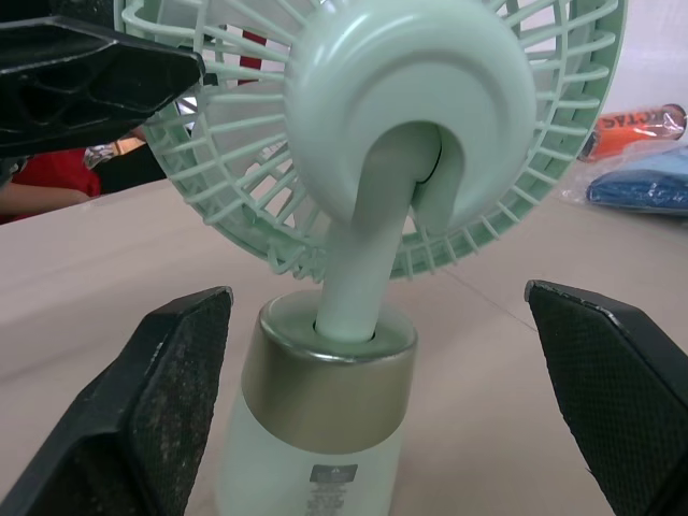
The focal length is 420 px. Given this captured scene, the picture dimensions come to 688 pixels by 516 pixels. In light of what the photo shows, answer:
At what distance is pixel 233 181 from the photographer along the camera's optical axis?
125mm

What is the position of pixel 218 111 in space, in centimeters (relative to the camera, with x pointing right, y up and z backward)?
(-3.6, 4.2, -11.7)

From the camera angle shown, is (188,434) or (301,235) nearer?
(188,434)

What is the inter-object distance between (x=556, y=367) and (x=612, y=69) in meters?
0.09

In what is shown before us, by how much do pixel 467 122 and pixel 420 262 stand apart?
0.08 m

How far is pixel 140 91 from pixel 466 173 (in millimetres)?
78

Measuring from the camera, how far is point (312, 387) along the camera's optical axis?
0.408ft

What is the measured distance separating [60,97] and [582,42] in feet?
0.43

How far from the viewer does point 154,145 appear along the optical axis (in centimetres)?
11.4

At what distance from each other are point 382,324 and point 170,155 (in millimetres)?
84

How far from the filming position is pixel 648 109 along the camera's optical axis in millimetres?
490

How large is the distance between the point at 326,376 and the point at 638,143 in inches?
20.30

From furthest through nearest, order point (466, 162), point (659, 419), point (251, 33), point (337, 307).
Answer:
point (337, 307), point (251, 33), point (466, 162), point (659, 419)

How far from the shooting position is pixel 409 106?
0.235 ft

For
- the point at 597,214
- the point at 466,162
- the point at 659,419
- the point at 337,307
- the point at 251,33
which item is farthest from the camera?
the point at 597,214

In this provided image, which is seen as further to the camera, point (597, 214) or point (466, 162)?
point (597, 214)

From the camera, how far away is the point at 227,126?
0.387 ft

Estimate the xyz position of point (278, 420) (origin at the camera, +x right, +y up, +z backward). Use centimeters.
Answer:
(-2.1, -5.0, -13.1)

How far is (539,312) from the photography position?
9.3 centimetres

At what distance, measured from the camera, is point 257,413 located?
135mm

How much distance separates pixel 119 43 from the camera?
0.09 m

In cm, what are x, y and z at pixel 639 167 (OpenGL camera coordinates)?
(27.1, 8.7, -38.6)

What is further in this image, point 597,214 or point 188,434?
point 597,214
